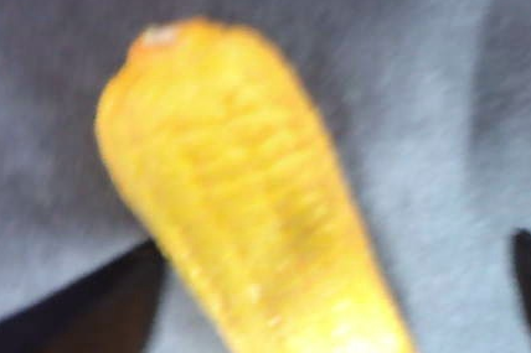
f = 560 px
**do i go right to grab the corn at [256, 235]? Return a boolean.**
false

